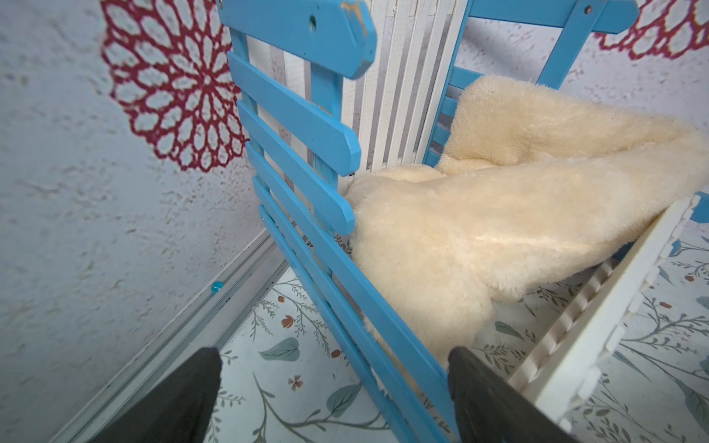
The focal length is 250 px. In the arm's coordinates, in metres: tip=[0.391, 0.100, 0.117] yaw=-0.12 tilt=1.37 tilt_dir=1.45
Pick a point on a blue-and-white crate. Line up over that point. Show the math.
Blue-and-white crate: pixel (306, 126)
Where the gripper would land: below the image
Gap right in the image ≈ -0.018 m
Gap up in the image ≈ 0.088 m
Image right, in the arm's axes = (cos(yaw), sin(yaw)) = (cos(-0.12), sin(-0.12)) = (0.993, -0.120)
Image up, in the arm's axes = (-sin(yaw), cos(yaw)) = (0.120, 0.993)
Move = gap right × image right + gap up × image up = -0.018 × (0.993, -0.120) + 0.088 × (0.120, 0.993) = (-0.007, 0.090) m
Target = tip + move = (0.391, 0.100) + (-0.007, 0.090) = (0.384, 0.190) m
Length of the move = √((-0.007)² + 0.090²) = 0.090 m
Lined up before moving (within 0.02 m)? 0.090 ≥ 0.02, so no
